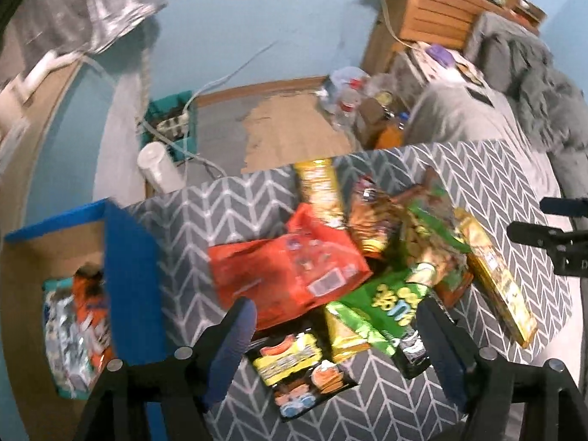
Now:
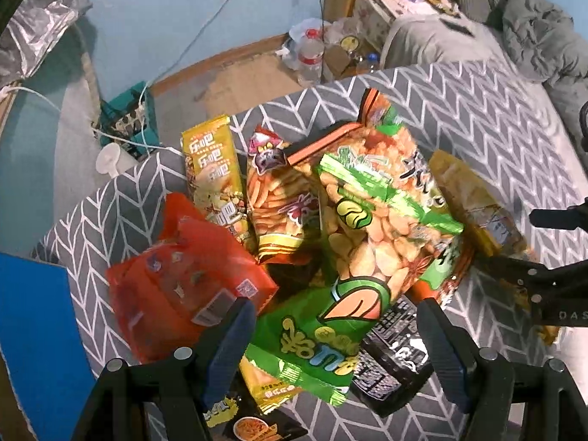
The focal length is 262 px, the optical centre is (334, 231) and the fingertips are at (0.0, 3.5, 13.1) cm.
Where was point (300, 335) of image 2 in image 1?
[389, 293]
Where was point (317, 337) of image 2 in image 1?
[399, 294]
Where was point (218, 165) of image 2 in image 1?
[328, 192]
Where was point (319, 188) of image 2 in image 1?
[405, 218]
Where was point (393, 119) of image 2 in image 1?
[441, 188]
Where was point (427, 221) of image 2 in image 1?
[454, 244]
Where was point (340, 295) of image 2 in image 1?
[415, 270]
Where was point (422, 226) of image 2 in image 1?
[452, 245]
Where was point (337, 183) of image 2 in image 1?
[415, 217]
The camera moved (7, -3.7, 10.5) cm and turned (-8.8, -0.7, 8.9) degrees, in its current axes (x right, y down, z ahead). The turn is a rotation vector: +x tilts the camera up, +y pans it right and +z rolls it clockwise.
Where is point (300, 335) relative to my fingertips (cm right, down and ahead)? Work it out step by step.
In image 1: (389, 293)
Lens distortion: small
With the camera's turn undone = (389, 293) rotated by (8.8, 0.7, -8.9) degrees = (397, 243)
Parallax in x = 397 - 300 = 97 px
Pixels from centre = 397 - 334 = 63 px
Depth = (focal length · move right - pixels from centre · move ahead) / parallax = (262 · 7 - 63 · 10.5) / 97 = (1834 - 661.5) / 97 = 1172.5 / 97 = 12.1 cm
Right of the camera ≈ -1.7 cm
Down from the camera ≈ 5.1 cm
From the fingertips = (right, down, depth) - fingertips = (-1.7, 5.1, 12.1) - (0.0, 3.5, 13.1) = (-1.7, 1.6, -1.0) cm
If I closed now, would that point be between the fingertips? maybe
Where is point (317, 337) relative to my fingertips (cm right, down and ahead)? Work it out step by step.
In image 1: (399, 294)
Lens distortion: small
With the camera's turn undone = (399, 294) rotated by (8.8, 0.7, -8.9) degrees = (407, 242)
Parallax in y = 242 - 337 = -95 px
Pixels from centre = 242 - 231 = 11 px
Depth = (focal length · move down - pixels from centre · move ahead) / parallax = (262 · (-3.7) - 11 · 10.5) / (-95) = (-969.4 - 115.5) / (-95) = -1084.9 / (-95) = 11.4 cm
Right of the camera ≈ -0.8 cm
Down from the camera ≈ 4.9 cm
From the fingertips = (right, down, depth) - fingertips = (-0.8, 4.9, 11.4) - (0.0, 3.5, 13.1) = (-0.8, 1.4, -1.7) cm
If I closed now, would that point be between the fingertips? yes
